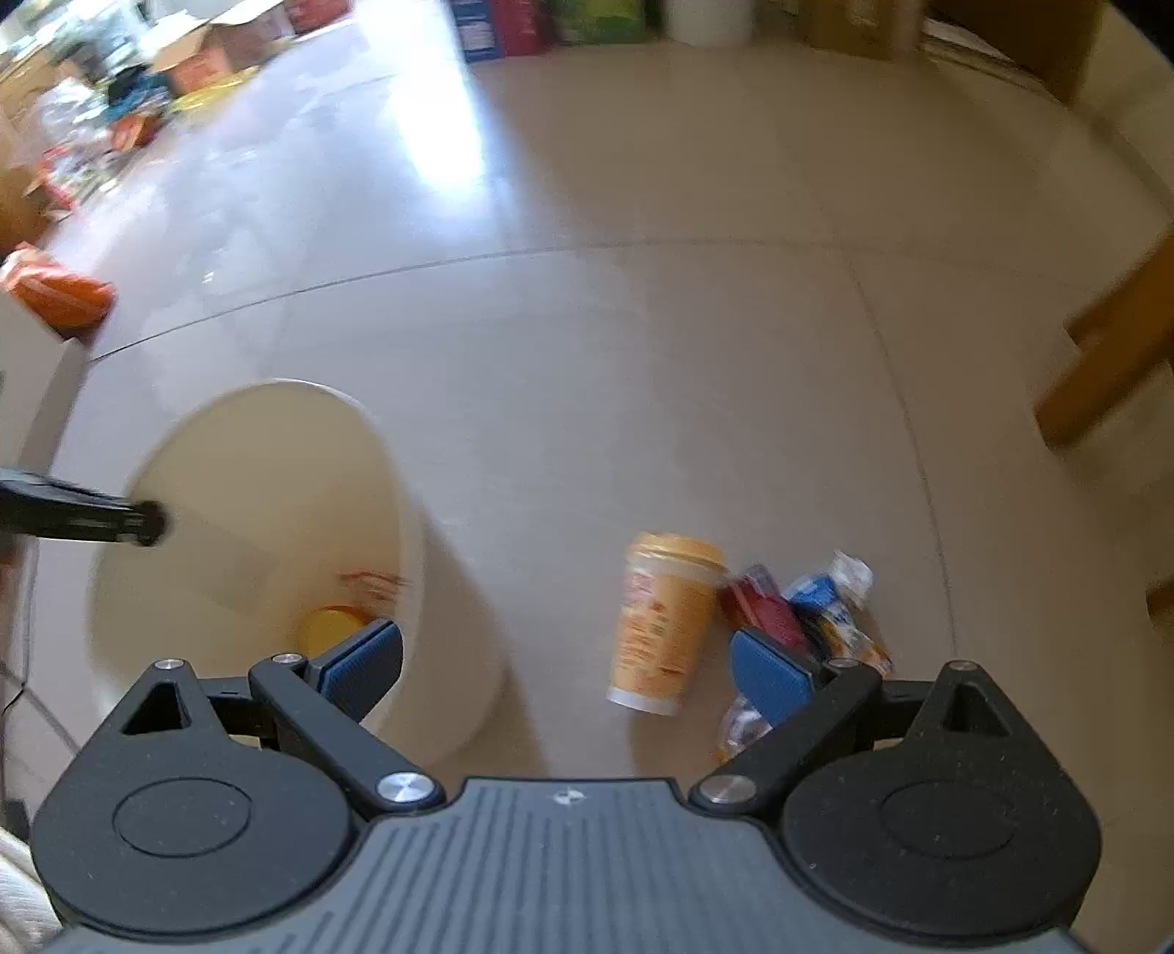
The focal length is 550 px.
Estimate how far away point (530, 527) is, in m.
0.526
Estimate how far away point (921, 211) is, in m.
0.639
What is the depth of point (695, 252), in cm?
63.9
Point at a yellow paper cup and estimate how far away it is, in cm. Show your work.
Position in the image: (664, 624)
Endpoints: (643, 711), (683, 536)
Size in the image = √((683 - 643)² + (711 - 536)²) = 180 px
Physical size ≈ 14.1 cm
Depth = focal length × physical size / size in the image = 550 × 14.1 / 180 = 43.1 cm
